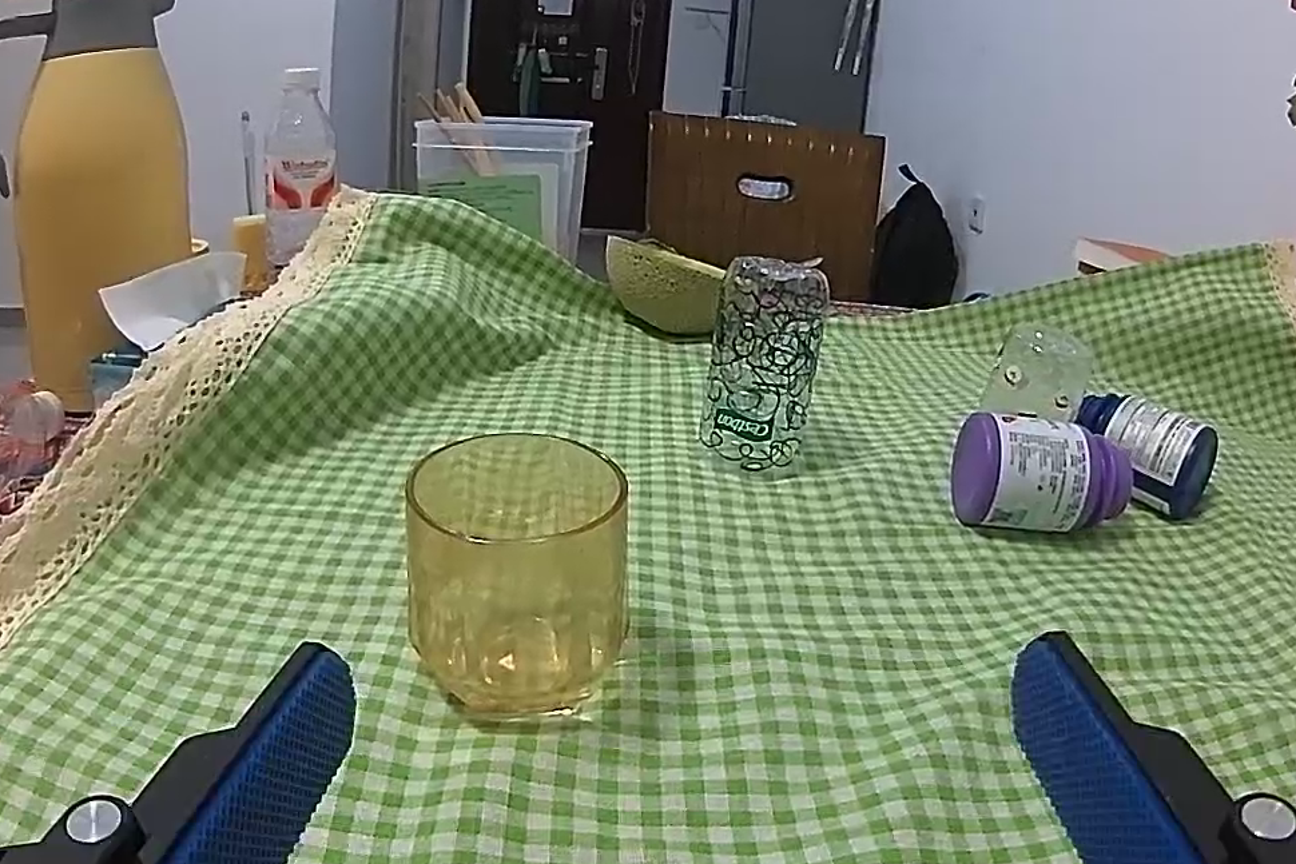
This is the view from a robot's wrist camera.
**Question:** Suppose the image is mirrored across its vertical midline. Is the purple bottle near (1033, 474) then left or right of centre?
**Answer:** left

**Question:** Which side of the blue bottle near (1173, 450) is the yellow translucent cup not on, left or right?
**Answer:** right

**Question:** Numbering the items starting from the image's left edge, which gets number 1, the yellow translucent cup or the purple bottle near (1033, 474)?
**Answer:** the yellow translucent cup

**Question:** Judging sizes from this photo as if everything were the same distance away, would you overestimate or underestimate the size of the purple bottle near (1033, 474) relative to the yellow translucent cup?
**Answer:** underestimate

